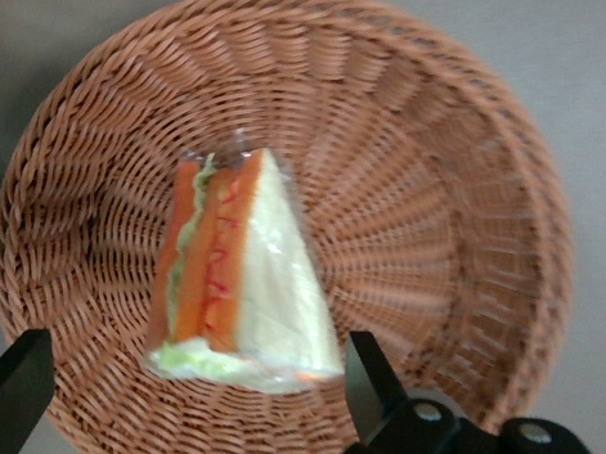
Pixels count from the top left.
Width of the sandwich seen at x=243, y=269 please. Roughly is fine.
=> Approximately 7 centimeters
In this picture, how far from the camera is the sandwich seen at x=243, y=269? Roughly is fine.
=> Approximately 20 centimeters
